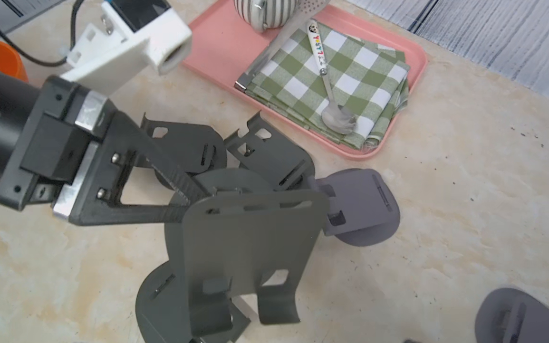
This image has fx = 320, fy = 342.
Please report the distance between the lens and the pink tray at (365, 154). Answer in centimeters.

36.6

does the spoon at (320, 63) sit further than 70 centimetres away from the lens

nope

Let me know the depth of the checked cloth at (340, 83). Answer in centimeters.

41.2

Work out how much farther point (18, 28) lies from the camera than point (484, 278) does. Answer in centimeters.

10.0

